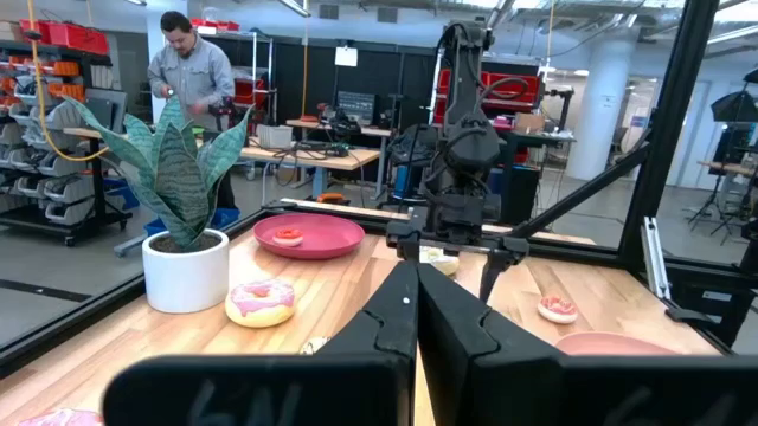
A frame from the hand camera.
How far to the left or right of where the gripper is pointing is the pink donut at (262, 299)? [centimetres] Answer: 14.9 centimeters to the left.
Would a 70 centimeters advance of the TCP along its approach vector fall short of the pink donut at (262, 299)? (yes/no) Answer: No.
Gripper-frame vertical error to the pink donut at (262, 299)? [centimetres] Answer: 18.5 centimeters down.
